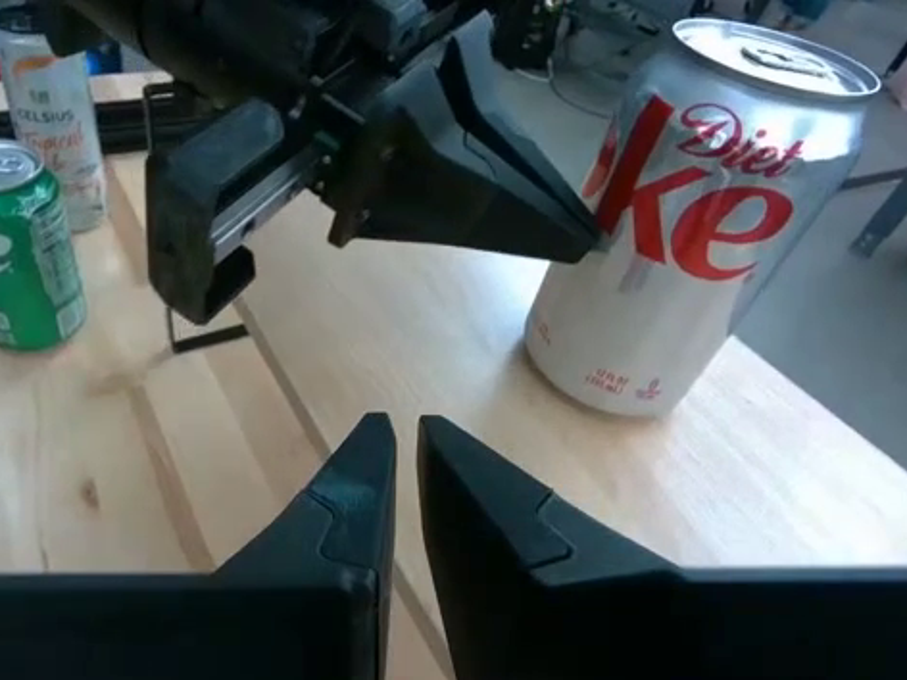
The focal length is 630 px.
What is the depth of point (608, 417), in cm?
23.3
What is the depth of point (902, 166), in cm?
297.3
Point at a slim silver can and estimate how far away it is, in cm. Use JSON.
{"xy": [45, 79], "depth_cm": 42.0}
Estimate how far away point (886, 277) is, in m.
2.25
